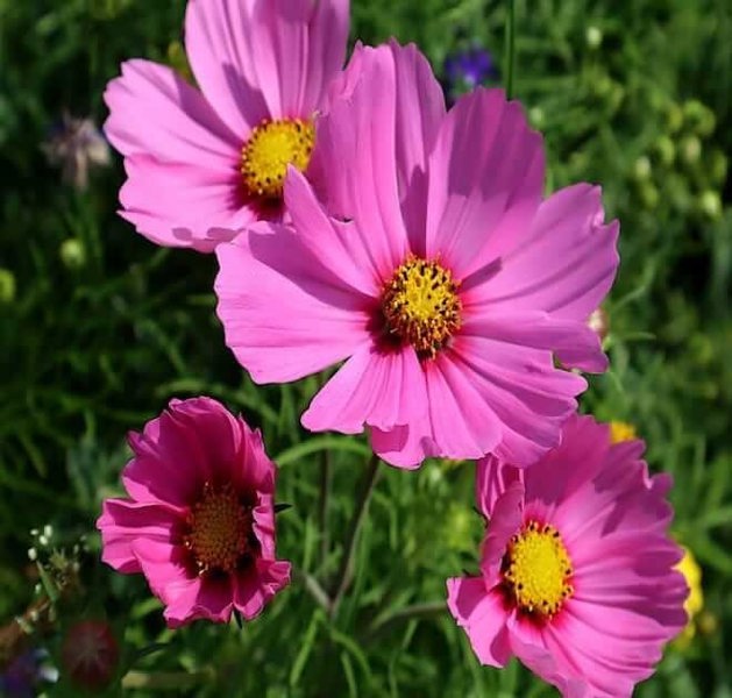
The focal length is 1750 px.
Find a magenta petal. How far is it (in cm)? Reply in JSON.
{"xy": [364, 161], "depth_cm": 31.3}
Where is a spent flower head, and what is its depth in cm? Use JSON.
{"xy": [76, 149], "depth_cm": 45.6}
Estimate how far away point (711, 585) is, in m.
0.515
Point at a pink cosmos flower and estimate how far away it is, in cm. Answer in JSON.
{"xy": [425, 273], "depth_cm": 33.0}
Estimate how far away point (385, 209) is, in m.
0.323
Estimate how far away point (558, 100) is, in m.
0.514
